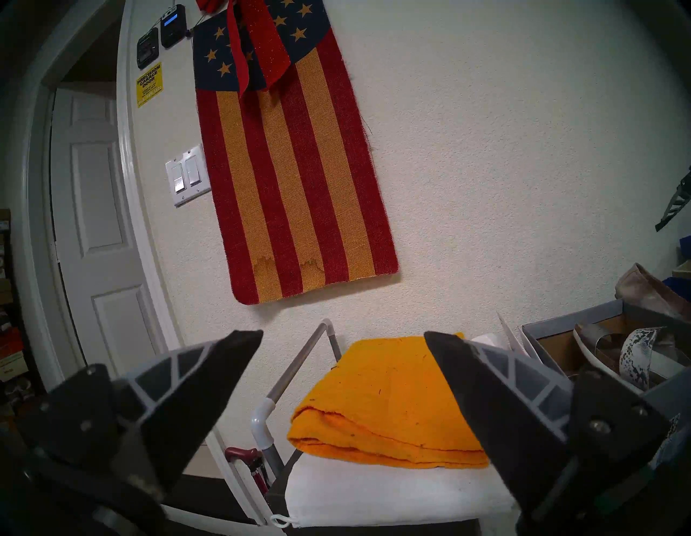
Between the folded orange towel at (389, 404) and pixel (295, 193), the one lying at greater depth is pixel (295, 193).
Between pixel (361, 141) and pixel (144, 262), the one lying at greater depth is pixel (144, 262).
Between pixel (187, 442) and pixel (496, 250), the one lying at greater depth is pixel (496, 250).
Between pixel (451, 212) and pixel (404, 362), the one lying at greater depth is pixel (451, 212).
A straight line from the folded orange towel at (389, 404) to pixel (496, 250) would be 35.9 cm long.
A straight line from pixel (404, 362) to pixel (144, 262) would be 66.1 cm long.
